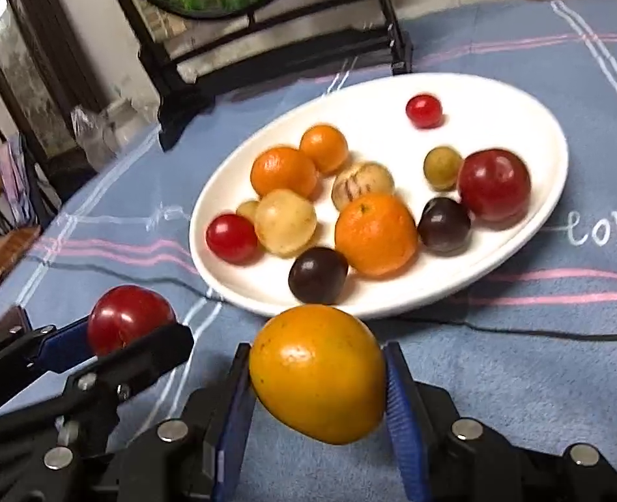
<question>Work out how far point column 285, row 463 is from the camera's viewpoint. Tell me briefly.</question>
<answer>Around 0.164 m.</answer>
<question>Judge whether point column 120, row 103 lies more than 0.7 m away from the camera. Answer yes or no.</question>
<answer>Yes</answer>
<question>Work out how far point column 559, row 181 is from the camera's viewpoint. Tell me briefly.</question>
<answer>Somewhere near 0.170 m.</answer>
<question>Does point column 549, row 472 appear deeper in the image than point column 124, row 240? Answer yes or no.</question>
<answer>No</answer>
<question>Find the difference in distance from the camera, point column 404, row 98 versus point column 75, row 381. Tell me briefly.</question>
<answer>Approximately 0.210 m.</answer>
